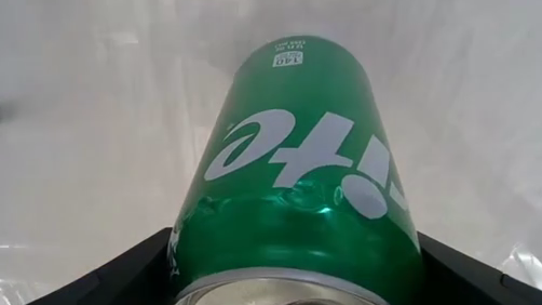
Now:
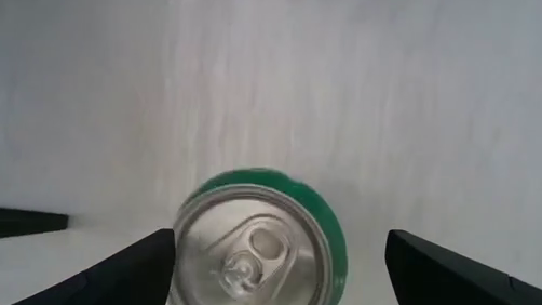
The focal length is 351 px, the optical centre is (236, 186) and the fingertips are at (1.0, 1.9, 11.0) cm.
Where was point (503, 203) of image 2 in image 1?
out of view
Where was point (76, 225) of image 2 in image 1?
[3, 119]
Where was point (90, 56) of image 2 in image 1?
out of view
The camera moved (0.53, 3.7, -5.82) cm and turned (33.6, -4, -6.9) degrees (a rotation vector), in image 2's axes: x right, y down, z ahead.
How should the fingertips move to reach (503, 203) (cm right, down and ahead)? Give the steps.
In image 1: out of view, so can't triangulate
Estimated depth ≈ 20.2 cm
Right of the camera ≈ 15.6 cm
Down from the camera ≈ 1.0 cm
Offset = (right, down, depth) − fingertips = (15.6, 1.0, 20.2) − (1.0, 1.9, 11.0) = (14.6, -0.9, 9.2) cm
Would the fingertips close on that exact spot? no
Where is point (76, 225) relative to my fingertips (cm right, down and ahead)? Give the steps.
In image 1: (3, 119)
Lens distortion: small
With the camera's turn undone = (3, 119) rotated by (-33.6, 4, 6.9) degrees = (25, 304)
Parallax in y = 304 − 225 = 79 px
Pixels from centre = 304 − 186 = 118 px
Depth = (focal length × move down − pixels from centre × move ahead) ÷ parallax = (351 × 3.7 − 118 × (-5.82)) ÷ 79 = (1298.7 − (-686.76)) ÷ 79 = 1985.46 ÷ 79 = 25.1 cm
Right of the camera = (x − centre x) × depth ÷ focal length = (76 − 236) × 25.1 ÷ 351 = -11.4 cm
Down from the camera = (y − centre y) × depth ÷ focal length = (225 − 186) × 25.1 ÷ 351 = 2.8 cm
Offset = (right, down, depth) − fingertips = (-11.4, 2.8, 25.1) − (1.0, 1.9, 11.0) = (-12.4, 0.9, 14.1) cm
Would the fingertips close on that exact spot? no
